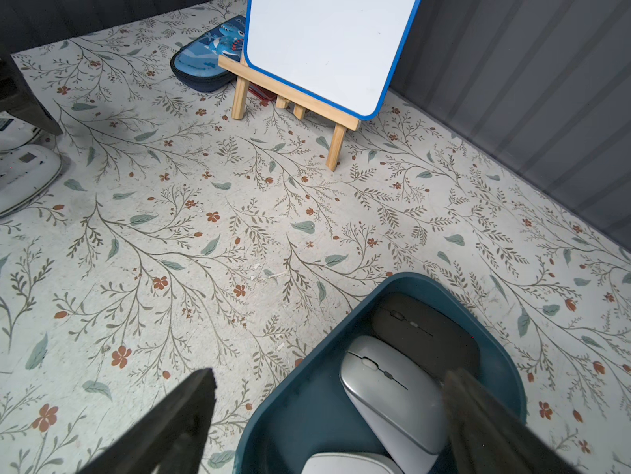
The left-right offset of the blue-framed whiteboard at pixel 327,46 with respect to the end effector is 0.4 inches to the left.
Horizontally, the mouse at pixel 392,392 is offset from the gripper to the right.
Ignoring sideways offset, the mouse at pixel 392,392 is ahead of the fingertips along the gripper's pointing direction by 3.5 inches.
Along where the gripper points, the separation between its tips and the blue-framed whiteboard is 13.2 inches.
In the gripper frame, the vertical correction needed to align with the mouse at pixel 392,392 is 5.4 inches down.
Looking through the wrist camera, the vertical separation between the gripper's forward line and the blue-framed whiteboard is 5.3 inches up.
